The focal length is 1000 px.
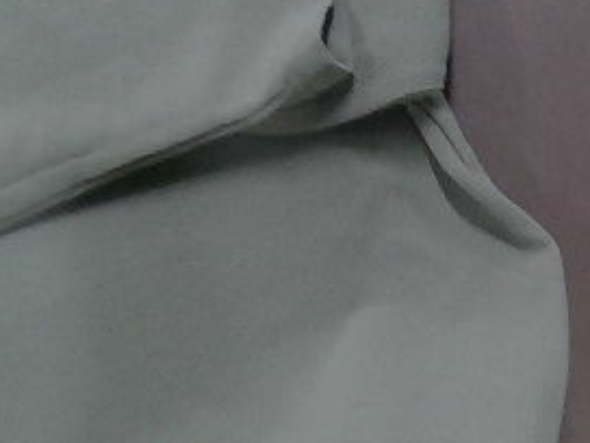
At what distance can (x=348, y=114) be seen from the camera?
0.445m

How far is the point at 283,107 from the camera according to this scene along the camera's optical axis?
45.1 cm

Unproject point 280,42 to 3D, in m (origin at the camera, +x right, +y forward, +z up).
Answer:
(-0.006, 0.456, 0.079)

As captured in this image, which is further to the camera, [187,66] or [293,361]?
[187,66]

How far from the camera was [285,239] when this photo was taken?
0.441 m

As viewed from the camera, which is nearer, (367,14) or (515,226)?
(515,226)

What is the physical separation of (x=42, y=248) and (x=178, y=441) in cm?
10.9

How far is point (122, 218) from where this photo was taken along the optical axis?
45.8cm

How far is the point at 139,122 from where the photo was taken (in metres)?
0.463

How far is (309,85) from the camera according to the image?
450mm

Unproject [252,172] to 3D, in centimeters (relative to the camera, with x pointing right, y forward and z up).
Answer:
(-1.8, 44.9, 2.1)

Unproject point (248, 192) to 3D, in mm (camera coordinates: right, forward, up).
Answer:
(-20, 448, 13)

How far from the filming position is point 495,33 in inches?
17.41

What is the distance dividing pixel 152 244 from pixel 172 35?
9.5 centimetres

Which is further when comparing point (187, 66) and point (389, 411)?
point (187, 66)

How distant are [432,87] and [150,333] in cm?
16.4

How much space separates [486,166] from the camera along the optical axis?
0.432m

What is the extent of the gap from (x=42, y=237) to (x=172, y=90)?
0.293 ft

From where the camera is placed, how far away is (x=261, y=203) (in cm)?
44.6

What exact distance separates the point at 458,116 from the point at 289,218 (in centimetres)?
8.6

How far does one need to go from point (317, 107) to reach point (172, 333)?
11.8 cm
